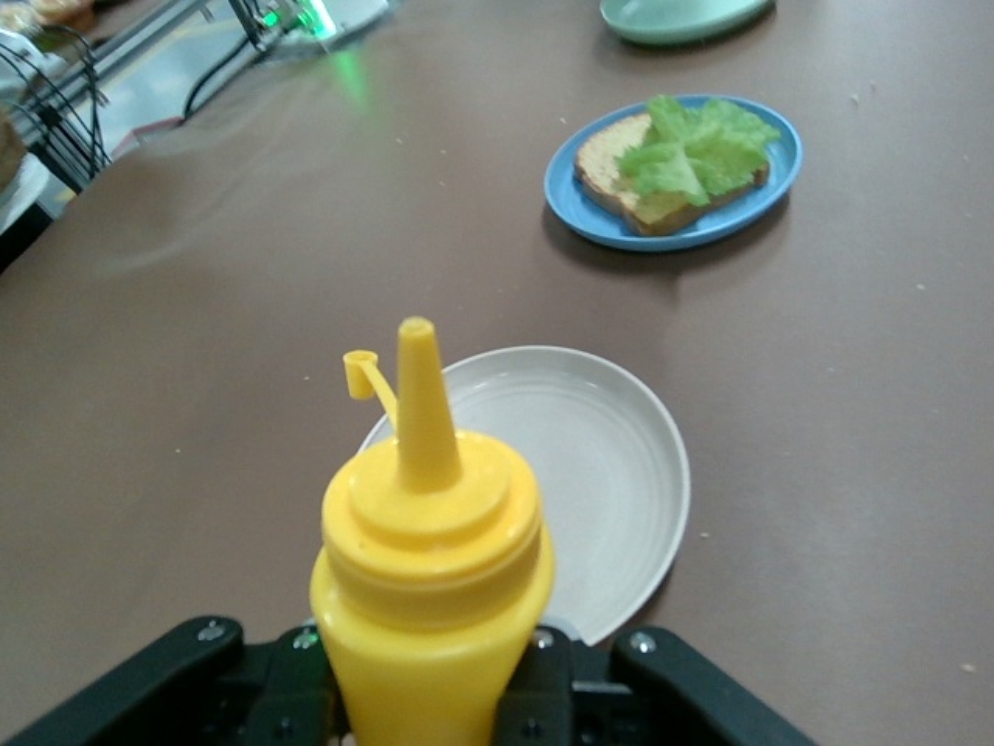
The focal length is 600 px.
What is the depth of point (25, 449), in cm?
51.0
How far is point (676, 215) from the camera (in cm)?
45.0
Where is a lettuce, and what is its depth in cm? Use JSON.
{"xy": [705, 151], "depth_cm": 45.7}
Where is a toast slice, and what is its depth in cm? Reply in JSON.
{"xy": [660, 213], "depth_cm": 45.1}
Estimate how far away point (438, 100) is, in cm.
72.4
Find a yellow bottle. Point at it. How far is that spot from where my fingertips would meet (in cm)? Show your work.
Where the fingertips would meet: at (461, 594), depth ~ 16.4 cm
Yellow bottle: at (432, 575), depth ~ 9.5 cm
Ahead = object depth - fingertip depth = 9.5 - 16.4 = -6.9 cm
Right of the fingertips ~ 0.0 cm
Down from the fingertips ~ -2.8 cm
Straight-line distance = sqrt(ahead**2 + right**2 + down**2) = sqrt((-6.9)**2 + 0.0**2 + (-2.8)**2) = 7.4 cm
